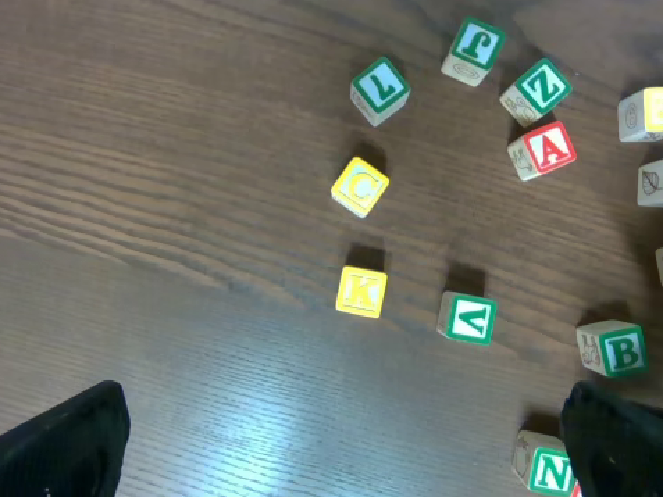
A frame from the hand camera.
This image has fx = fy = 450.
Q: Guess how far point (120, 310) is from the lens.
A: Roughly 33.5 cm from the viewpoint.
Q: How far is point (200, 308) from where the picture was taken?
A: Estimated at 33.4 cm.
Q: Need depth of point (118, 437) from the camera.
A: It's 9.6 cm away.
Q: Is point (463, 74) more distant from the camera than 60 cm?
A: nope
